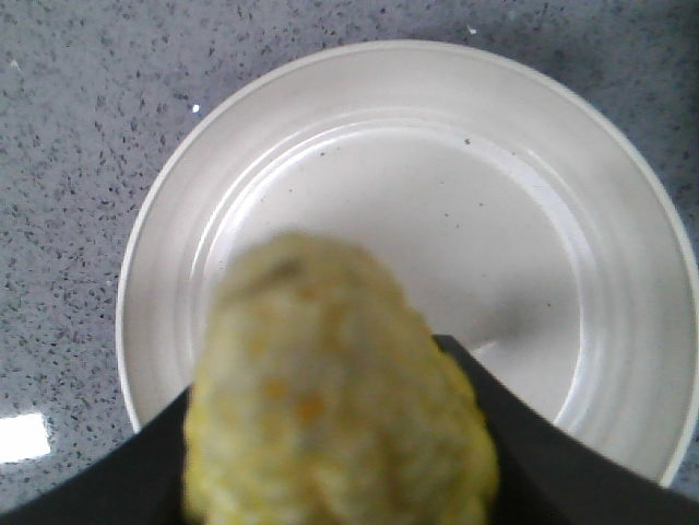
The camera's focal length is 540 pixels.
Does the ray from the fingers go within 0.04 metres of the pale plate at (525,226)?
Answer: No.
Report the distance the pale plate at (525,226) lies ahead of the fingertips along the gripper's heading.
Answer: ~0.088 metres.
